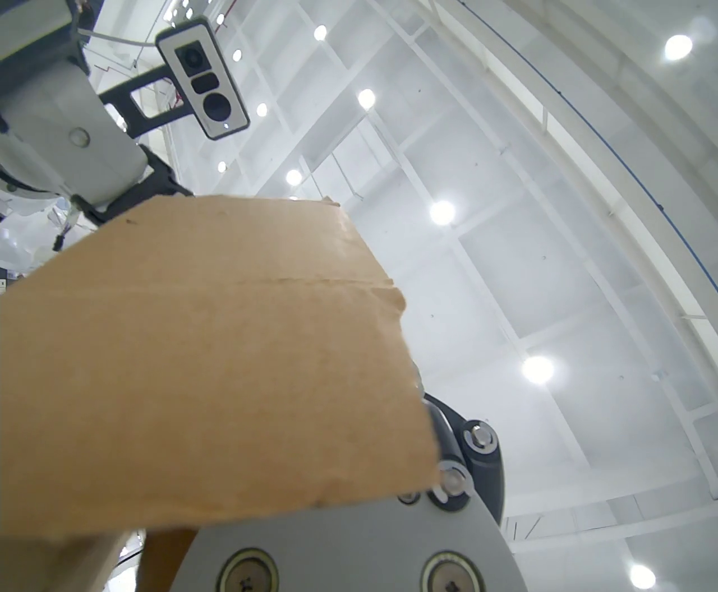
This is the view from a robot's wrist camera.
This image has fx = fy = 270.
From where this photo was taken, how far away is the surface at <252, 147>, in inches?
Estimated at 238.6in.
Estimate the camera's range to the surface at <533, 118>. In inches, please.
Looks like 139.4in.
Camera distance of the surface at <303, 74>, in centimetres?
It's 533.7cm away.
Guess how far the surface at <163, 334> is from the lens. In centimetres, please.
Depth: 6.1cm.
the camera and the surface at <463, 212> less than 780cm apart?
Yes
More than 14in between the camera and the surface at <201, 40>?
No
